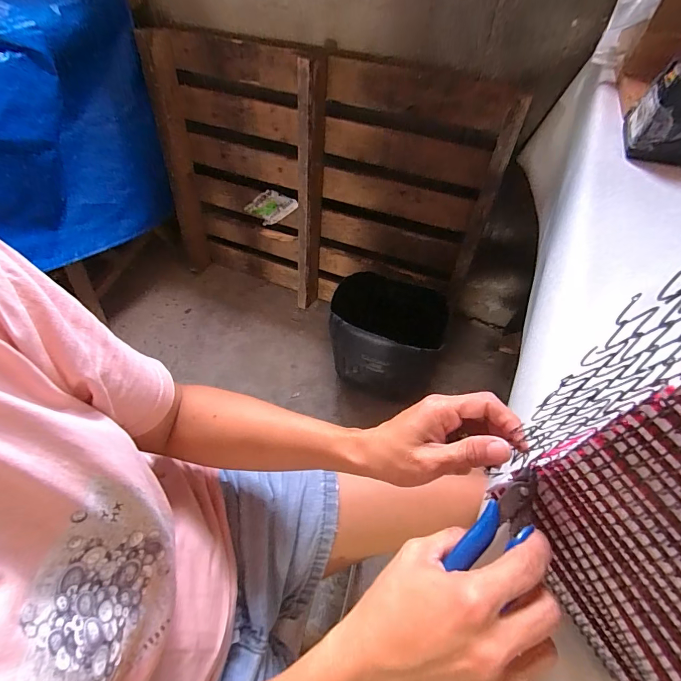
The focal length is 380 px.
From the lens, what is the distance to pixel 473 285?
1.190 metres

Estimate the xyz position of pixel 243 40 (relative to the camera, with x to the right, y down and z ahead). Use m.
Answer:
(-0.243, -0.749, 0.940)

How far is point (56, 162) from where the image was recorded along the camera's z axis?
0.902m

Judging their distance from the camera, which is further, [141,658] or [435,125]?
[435,125]

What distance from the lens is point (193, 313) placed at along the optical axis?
1.371 metres

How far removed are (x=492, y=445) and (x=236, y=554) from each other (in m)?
0.290

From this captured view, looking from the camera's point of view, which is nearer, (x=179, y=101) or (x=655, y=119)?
(x=655, y=119)

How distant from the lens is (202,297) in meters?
1.404

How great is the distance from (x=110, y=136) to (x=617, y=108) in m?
1.133

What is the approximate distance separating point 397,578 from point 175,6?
4.515 feet

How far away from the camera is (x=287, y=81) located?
99.7 centimetres

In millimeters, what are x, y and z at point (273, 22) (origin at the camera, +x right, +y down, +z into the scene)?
(-166, -783, 928)

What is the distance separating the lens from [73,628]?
0.690ft

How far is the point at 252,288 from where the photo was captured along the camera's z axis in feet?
4.663

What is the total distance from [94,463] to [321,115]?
38.16 inches

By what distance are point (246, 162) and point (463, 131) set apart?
0.638 meters

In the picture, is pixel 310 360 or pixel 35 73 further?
pixel 310 360

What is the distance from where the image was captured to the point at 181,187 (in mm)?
1304

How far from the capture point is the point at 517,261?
3.576 feet

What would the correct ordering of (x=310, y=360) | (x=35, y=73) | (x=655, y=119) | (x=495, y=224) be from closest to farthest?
(x=655, y=119), (x=35, y=73), (x=495, y=224), (x=310, y=360)

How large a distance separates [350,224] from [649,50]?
0.735m

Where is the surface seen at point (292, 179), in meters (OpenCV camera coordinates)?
(-0.143, -0.484, 1.132)

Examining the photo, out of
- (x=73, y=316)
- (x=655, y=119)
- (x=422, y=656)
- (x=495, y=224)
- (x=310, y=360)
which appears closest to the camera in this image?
(x=422, y=656)
